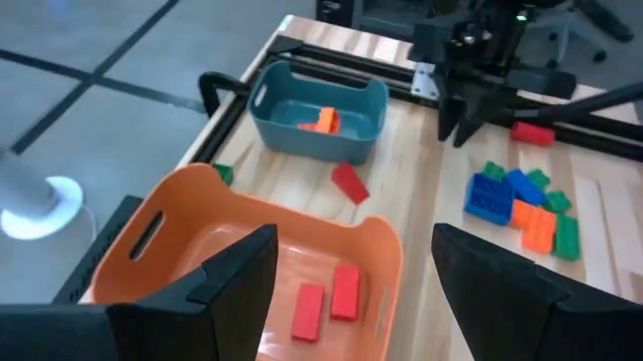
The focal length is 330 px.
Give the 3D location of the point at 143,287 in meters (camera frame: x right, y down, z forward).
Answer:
(-0.196, 0.112, 0.348)

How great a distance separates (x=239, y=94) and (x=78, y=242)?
1.180 meters

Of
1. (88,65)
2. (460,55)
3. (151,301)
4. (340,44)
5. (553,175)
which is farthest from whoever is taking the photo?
(88,65)

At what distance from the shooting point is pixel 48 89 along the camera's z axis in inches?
69.17

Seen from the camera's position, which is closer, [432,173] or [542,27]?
[432,173]

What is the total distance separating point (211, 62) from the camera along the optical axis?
6.428ft

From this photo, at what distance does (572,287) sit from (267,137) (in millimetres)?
475

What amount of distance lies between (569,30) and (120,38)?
2.962 meters

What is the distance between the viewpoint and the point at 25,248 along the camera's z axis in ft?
4.190

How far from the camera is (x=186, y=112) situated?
1722mm

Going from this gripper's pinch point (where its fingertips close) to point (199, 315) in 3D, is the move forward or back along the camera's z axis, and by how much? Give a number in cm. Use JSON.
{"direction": "back", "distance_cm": 5.4}

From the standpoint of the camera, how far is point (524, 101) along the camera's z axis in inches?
23.85

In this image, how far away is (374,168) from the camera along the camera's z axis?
0.531 meters

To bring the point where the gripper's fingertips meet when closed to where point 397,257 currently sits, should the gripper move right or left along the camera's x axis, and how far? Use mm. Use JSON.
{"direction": "right", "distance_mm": 65}

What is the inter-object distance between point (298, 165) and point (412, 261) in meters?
0.226

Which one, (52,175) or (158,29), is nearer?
(52,175)

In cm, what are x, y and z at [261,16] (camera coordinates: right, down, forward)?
(-44.1, -117.1, 226.2)

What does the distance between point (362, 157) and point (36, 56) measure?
2356 millimetres

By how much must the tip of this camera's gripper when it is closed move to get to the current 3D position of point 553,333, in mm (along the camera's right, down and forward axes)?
(31, 8, -52)

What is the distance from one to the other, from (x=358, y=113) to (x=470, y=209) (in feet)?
0.812

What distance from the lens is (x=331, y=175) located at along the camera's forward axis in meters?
0.519

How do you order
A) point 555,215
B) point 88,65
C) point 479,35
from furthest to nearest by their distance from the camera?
point 88,65 → point 555,215 → point 479,35

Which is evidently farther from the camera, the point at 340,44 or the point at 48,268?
the point at 48,268

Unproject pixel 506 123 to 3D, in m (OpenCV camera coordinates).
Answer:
(0.334, -0.110, 0.593)

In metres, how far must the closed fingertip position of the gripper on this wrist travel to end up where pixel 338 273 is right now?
0.308

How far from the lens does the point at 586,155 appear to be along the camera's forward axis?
0.572 metres

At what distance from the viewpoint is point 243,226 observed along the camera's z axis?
44.9 centimetres
